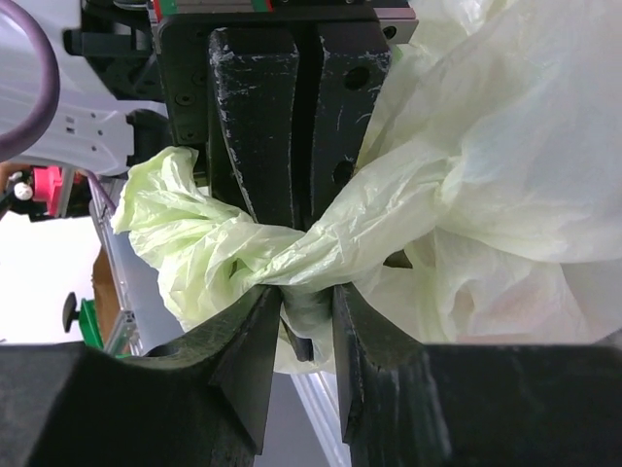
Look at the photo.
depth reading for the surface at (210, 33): 9.5 cm.
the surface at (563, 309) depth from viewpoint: 18.4 cm.
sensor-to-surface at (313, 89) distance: 10.7 cm.
